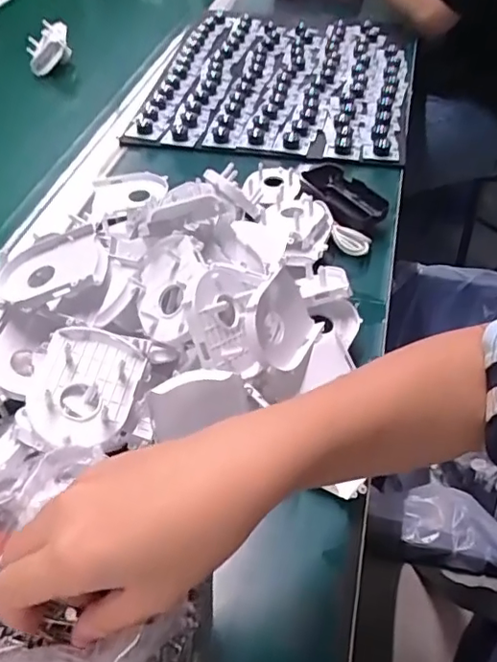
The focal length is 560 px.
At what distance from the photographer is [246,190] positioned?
0.630 metres

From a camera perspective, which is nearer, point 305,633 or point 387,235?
point 305,633

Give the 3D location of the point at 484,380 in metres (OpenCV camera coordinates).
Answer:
(0.141, 0.030, 0.329)

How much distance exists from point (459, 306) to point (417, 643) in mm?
452

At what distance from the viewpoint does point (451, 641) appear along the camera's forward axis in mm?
453

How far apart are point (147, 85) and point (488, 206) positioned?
0.925m

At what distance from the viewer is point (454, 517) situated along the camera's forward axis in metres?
0.537

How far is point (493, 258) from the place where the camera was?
1.513m

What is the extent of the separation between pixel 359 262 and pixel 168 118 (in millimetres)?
362

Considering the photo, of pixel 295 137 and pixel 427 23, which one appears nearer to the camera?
pixel 295 137

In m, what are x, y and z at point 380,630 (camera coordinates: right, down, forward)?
(0.129, 0.294, 0.528)

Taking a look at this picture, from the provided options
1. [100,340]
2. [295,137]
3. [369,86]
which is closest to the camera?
[100,340]

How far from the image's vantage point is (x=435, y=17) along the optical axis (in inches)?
36.79

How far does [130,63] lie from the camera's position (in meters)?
1.272

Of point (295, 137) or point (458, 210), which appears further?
point (458, 210)

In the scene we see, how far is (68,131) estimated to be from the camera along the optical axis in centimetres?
88.7

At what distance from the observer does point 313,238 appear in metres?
0.537

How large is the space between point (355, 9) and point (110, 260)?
76.1 centimetres

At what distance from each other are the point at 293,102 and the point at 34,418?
1.959ft

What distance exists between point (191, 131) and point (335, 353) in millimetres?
419

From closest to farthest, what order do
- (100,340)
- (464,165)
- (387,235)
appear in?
1. (100,340)
2. (387,235)
3. (464,165)

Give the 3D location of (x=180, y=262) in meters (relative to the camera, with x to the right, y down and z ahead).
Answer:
(-0.051, -0.052, 0.429)

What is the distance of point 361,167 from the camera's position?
0.674 metres
